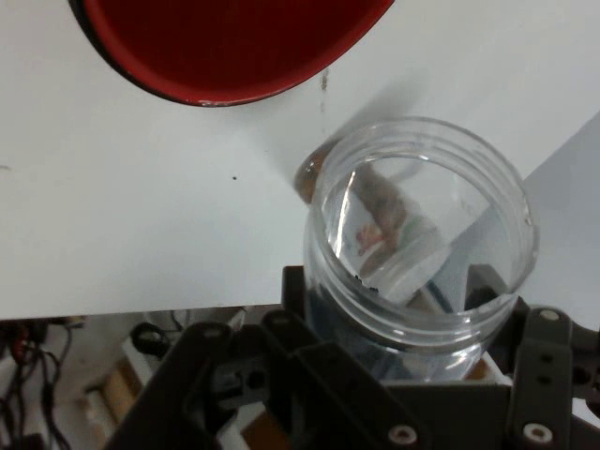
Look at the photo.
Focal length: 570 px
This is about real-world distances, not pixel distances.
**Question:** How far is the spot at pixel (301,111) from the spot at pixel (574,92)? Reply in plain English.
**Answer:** Around 44.4 cm, point to point.

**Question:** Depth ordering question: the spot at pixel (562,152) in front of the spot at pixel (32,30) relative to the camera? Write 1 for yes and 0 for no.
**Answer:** 0

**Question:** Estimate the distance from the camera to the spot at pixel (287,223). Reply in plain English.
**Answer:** It's roughly 49.9 cm from the lens.

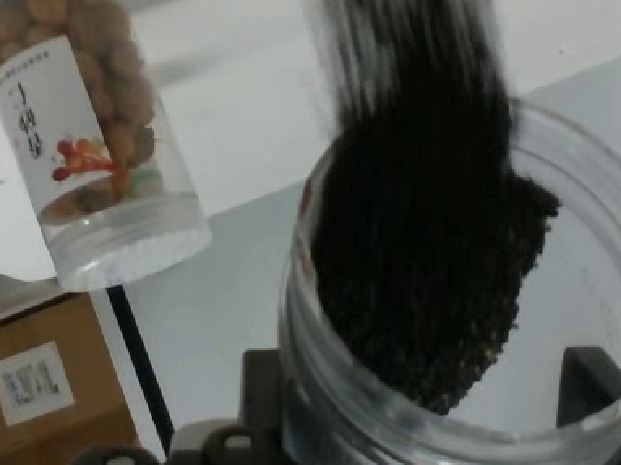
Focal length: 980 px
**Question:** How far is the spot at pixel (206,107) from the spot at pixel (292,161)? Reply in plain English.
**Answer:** Around 20.8 cm, point to point.

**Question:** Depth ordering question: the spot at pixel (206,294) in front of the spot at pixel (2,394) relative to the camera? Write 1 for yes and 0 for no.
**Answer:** 1

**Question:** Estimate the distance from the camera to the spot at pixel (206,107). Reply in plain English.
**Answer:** It's roughly 61.0 cm from the lens.

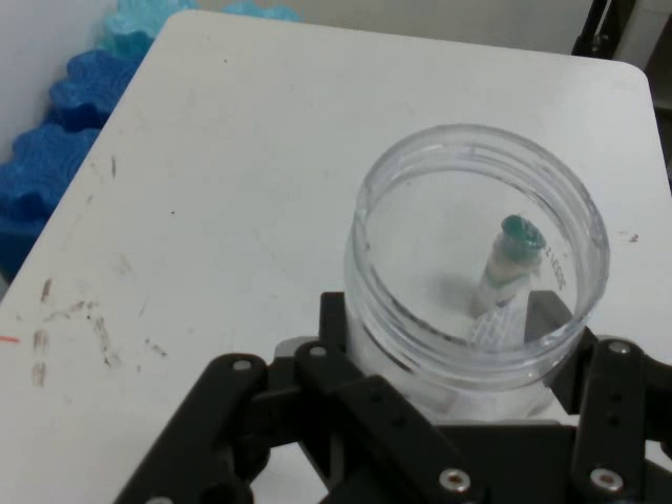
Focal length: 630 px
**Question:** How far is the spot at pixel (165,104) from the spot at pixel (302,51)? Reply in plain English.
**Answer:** Around 17.9 cm, point to point.

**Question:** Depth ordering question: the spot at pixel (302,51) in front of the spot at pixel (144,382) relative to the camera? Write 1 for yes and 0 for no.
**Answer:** 0

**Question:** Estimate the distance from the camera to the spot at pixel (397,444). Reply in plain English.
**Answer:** It's roughly 10.3 cm from the lens.

